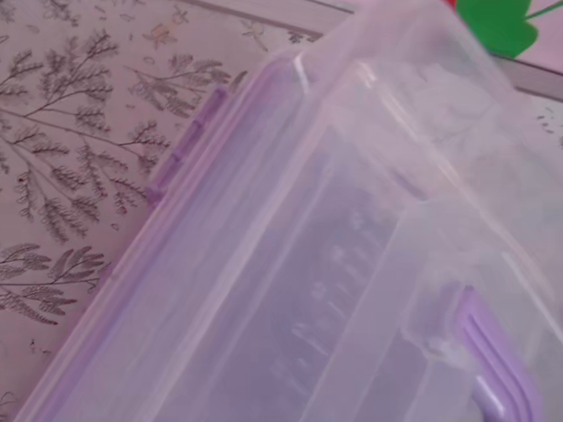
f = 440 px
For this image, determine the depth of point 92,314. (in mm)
around 191 millimetres

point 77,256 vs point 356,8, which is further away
point 356,8

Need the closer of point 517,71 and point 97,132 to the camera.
point 97,132

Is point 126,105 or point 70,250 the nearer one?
point 70,250

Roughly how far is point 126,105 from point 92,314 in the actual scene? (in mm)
around 104 millimetres

